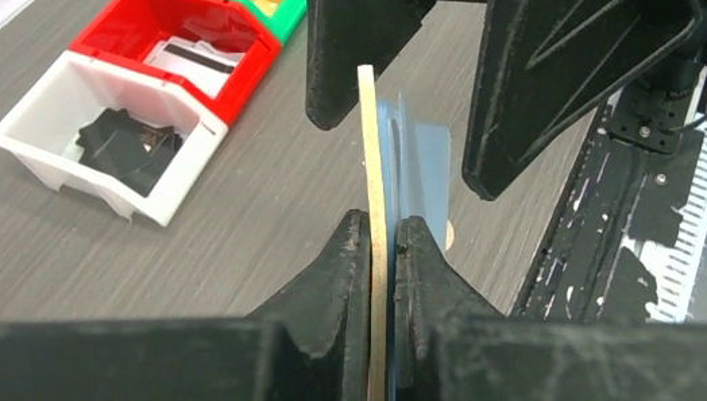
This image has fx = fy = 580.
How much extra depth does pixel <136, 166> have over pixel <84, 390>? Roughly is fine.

57 cm.

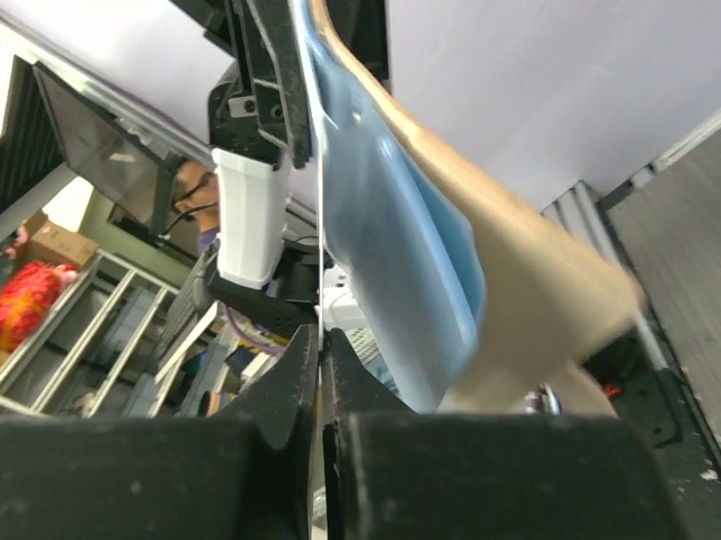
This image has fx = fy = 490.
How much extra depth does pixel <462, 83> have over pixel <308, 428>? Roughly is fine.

57 cm.

